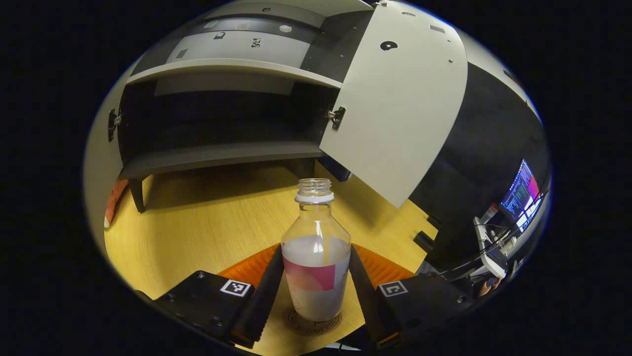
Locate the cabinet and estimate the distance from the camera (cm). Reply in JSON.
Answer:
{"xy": [221, 153], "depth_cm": 23.1}

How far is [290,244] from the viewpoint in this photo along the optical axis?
0.375 ft

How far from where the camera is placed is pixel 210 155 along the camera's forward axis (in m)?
0.217

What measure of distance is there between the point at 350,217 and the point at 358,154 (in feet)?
0.565

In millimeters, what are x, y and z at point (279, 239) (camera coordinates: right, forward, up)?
(-64, 260, -118)

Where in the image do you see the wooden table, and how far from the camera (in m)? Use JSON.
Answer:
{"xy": [207, 222], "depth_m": 0.233}

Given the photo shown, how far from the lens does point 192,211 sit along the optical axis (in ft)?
0.775

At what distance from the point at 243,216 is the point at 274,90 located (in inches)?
17.22

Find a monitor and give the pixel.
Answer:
(518, 190)

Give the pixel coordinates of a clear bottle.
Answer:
[316, 257]

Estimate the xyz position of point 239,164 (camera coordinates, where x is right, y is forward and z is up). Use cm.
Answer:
(-21.3, 40.5, 5.1)

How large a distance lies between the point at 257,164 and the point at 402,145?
1.221 feet

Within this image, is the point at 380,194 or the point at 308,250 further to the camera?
the point at 380,194

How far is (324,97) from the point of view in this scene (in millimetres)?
343

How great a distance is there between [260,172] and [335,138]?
8.72 inches

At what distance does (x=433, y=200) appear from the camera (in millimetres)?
844

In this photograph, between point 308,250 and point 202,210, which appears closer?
point 308,250

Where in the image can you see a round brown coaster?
(314, 324)

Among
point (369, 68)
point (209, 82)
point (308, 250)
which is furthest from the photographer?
point (209, 82)

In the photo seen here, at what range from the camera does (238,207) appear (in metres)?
0.289

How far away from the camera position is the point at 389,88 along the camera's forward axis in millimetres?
207

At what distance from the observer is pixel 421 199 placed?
907 mm
